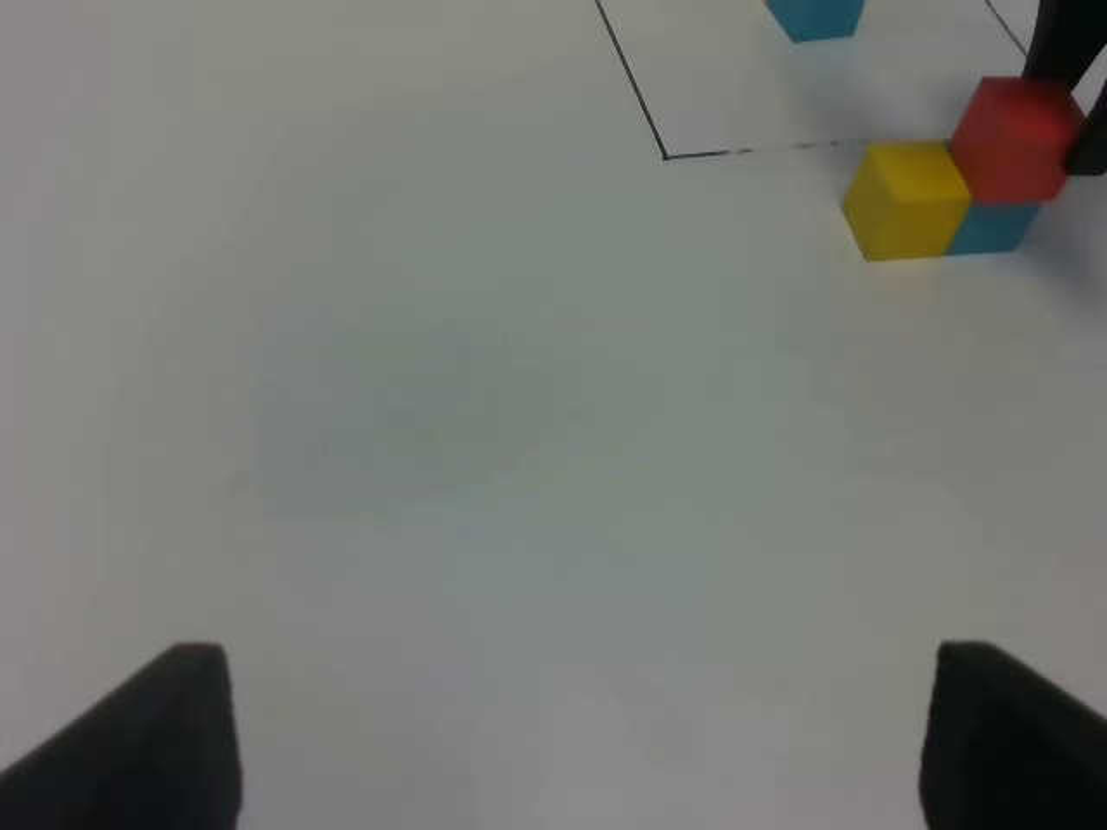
**Someone sharing the camera's viewpoint is told to glance toward the blue block at 993,229. With 12 o'clock straight ahead, should they glance nearer 3 o'clock or 9 o'clock?**
3 o'clock

**To push the red block at 1021,125 off the nearer of the photo's left and right edges, which side of it do I poke, left or right?**
Left

